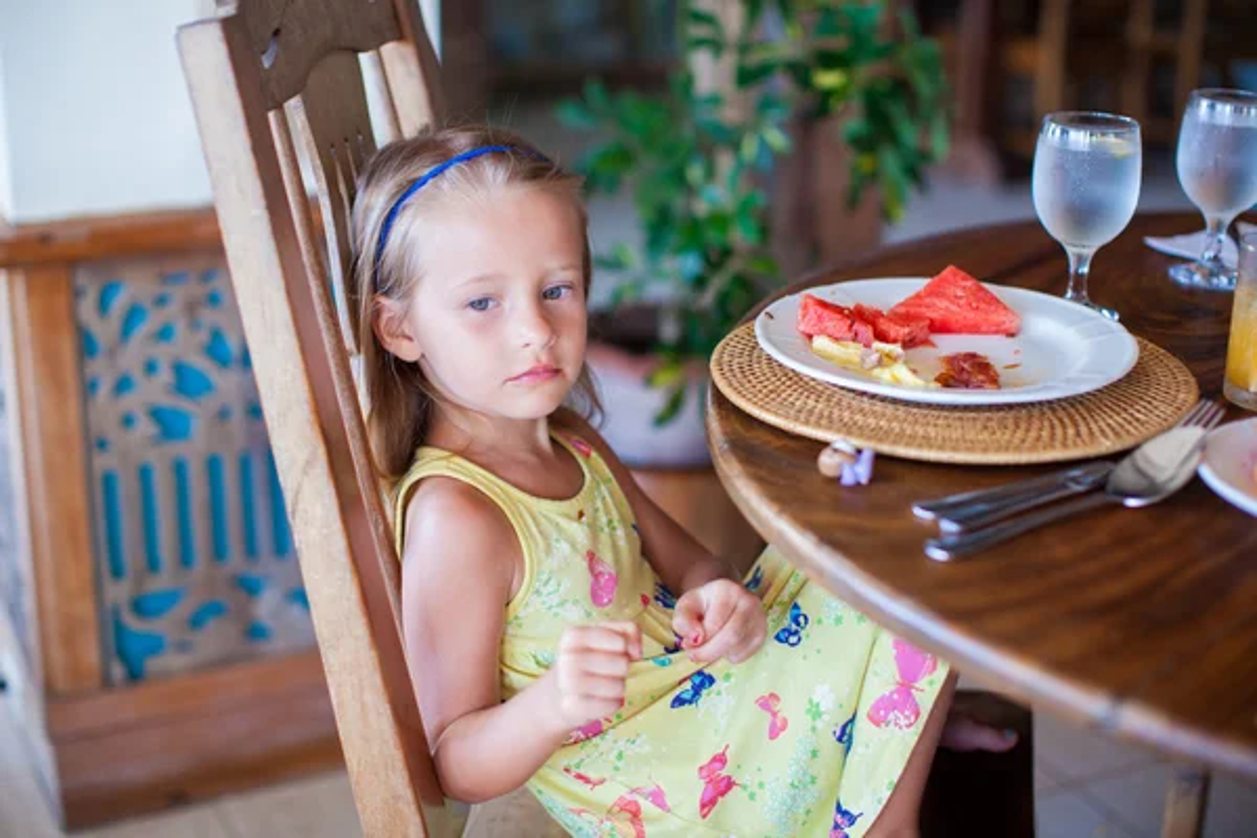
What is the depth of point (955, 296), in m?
1.153
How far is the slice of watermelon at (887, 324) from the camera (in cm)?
111.0
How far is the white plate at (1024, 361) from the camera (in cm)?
110.2
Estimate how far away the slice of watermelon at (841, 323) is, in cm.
110.1
